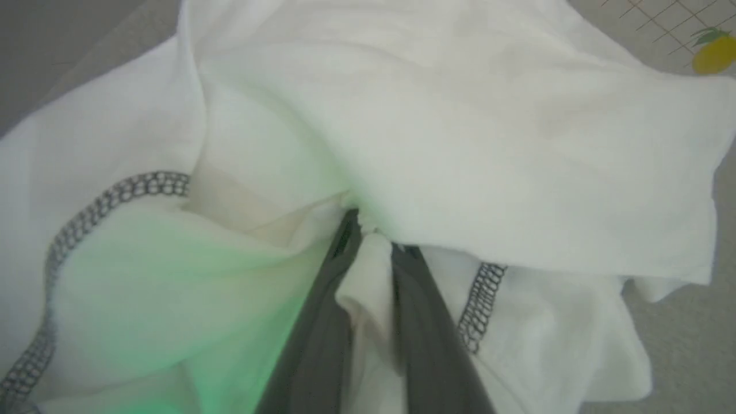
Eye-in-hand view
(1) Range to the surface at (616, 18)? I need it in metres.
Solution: approx. 0.194 metres
